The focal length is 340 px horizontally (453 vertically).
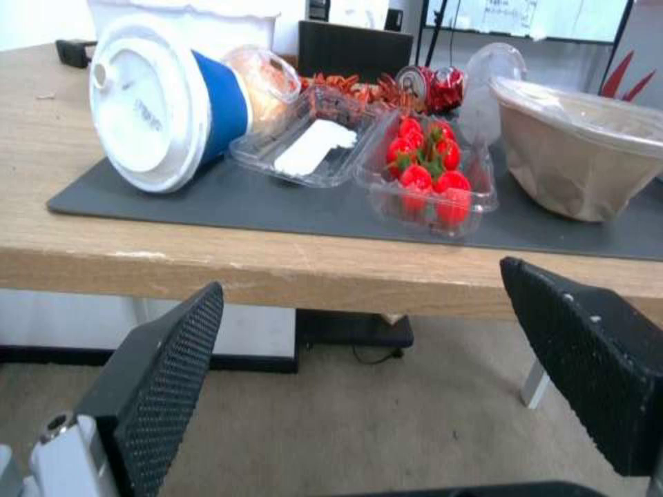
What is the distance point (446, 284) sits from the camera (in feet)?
0.64

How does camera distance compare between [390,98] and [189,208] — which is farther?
[390,98]

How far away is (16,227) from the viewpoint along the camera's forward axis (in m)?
0.19

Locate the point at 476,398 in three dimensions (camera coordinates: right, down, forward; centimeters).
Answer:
(47.2, 34.6, 109.4)

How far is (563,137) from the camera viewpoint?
233 millimetres

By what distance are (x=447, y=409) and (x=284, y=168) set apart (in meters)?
0.97

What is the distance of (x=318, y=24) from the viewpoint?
60.8cm

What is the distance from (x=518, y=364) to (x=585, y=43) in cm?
227.2

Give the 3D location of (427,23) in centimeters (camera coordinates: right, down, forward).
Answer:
(66.7, -123.5, 232.5)

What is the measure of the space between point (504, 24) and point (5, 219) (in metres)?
2.79

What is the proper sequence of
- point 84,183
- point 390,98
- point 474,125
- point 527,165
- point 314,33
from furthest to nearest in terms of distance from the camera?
point 314,33, point 390,98, point 474,125, point 527,165, point 84,183

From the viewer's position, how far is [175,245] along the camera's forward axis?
0.19 metres

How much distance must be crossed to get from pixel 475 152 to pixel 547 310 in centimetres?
23.0

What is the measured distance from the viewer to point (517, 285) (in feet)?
0.35

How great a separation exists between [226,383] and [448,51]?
2523mm

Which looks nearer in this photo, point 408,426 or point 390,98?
point 390,98

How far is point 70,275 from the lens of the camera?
183 millimetres

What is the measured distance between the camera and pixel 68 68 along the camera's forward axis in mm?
491

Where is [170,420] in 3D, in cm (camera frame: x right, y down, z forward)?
(-4.0, 3.0, 8.3)

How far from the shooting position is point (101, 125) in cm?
21.6

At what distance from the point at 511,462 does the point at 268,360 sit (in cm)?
74.1

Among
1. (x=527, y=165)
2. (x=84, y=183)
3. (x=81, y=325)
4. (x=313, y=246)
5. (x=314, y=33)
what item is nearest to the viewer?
(x=313, y=246)

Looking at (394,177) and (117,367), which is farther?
(394,177)
